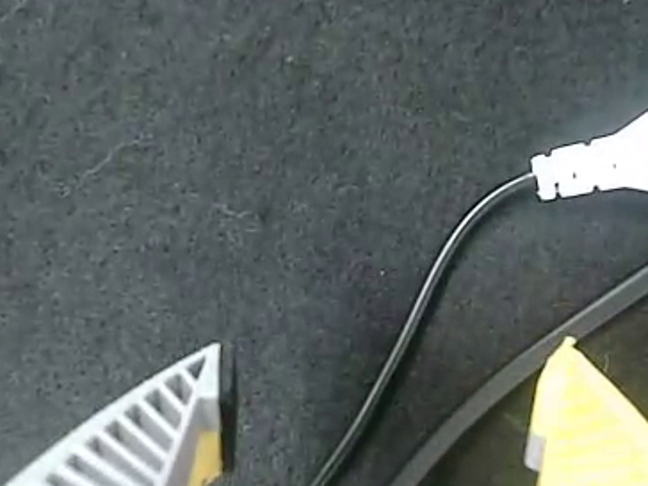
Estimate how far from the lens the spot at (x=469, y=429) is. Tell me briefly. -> 16.1 cm from the camera.
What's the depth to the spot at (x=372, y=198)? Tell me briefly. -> Estimated at 16.7 cm.
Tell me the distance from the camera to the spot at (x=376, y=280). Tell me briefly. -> About 16.4 cm from the camera.
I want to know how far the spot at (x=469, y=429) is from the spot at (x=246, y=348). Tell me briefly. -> About 4.7 cm apart.
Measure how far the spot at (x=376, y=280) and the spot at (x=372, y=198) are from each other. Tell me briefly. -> 1.7 cm
